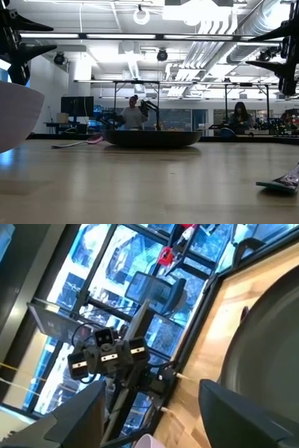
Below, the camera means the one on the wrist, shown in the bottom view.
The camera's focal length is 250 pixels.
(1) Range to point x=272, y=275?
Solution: In this image, the depth of point x=272, y=275 is roughly 52.0 cm.
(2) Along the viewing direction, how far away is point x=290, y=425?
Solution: Point x=290, y=425 has a depth from the camera of 6.7 cm.
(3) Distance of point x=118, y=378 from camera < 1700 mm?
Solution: yep
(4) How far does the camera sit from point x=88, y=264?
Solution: The distance between the lens and point x=88, y=264 is 374.7 cm.
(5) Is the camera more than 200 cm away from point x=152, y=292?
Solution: yep
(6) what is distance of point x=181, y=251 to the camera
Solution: Point x=181, y=251 appears at a camera distance of 269.0 cm.
